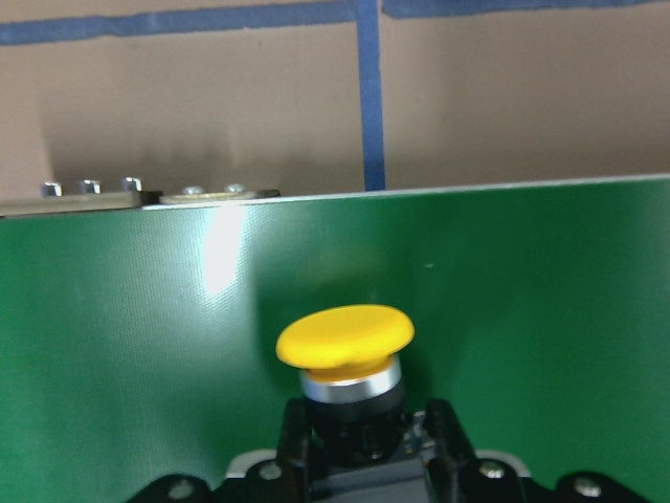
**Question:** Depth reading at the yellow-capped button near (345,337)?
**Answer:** 14.2 centimetres

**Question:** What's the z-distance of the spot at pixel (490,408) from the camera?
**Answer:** 17.8 centimetres

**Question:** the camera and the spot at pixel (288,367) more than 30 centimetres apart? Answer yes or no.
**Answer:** No

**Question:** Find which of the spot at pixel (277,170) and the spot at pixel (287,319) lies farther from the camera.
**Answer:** The spot at pixel (277,170)

